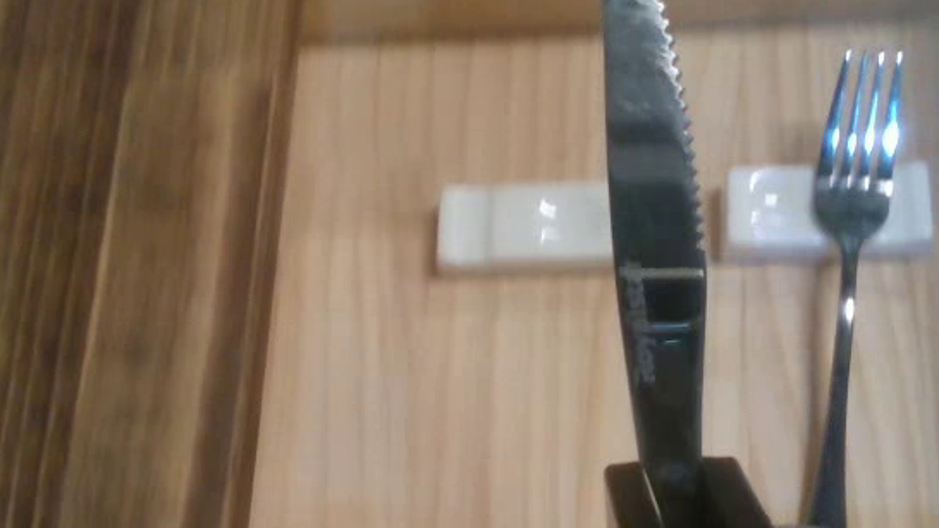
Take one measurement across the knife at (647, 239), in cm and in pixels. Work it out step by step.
Actual size ≈ 1.4 cm
Edges: (612, 242), (701, 235)
Size in pixels = √((701 - 612)² + (242 - 235)²) = 89 px
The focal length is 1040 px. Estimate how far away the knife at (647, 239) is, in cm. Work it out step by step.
Distance from the camera = focal length × actual size / size in pixels = 1040 × 1.4 / 89 = 16.4 cm
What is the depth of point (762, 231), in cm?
39.0
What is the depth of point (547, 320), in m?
0.408
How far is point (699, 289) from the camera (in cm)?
16.7
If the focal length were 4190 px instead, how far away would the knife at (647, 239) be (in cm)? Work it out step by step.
Distance from the camera = focal length × actual size / size in pixels = 4190 × 1.4 / 89 = 65.9 cm
